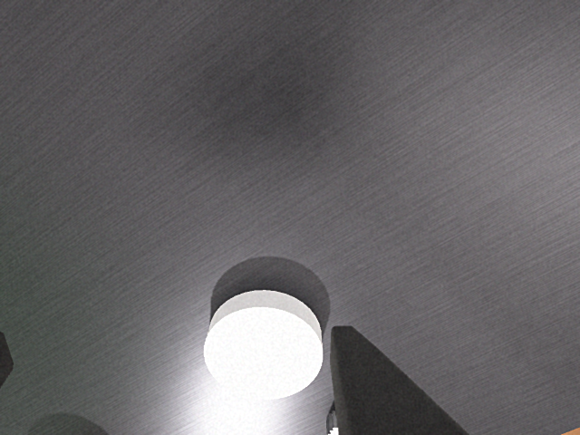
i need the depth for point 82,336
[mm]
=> 240 millimeters.
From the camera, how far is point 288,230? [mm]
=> 211 millimeters.
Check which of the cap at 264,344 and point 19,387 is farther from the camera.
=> Point 19,387.
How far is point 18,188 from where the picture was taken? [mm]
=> 204 millimeters.
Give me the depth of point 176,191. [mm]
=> 203 millimeters.
